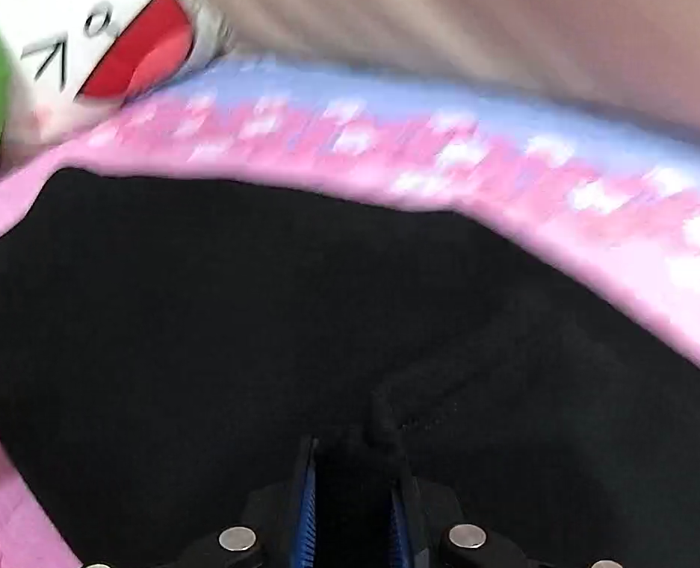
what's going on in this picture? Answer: a gripper with blue-lined jaws is at a fold in some black fabric spread on pink bedding, with a white cushion with a laughing face in the top left corner.
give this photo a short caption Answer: gripper at a black cloth on a pink bed
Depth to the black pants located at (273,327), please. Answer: About 0.185 m.
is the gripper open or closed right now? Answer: partly open, with black fabric between the jaws
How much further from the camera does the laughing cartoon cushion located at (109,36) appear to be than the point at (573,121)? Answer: About 0.085 m.
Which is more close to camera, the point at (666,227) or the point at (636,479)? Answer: The point at (636,479).
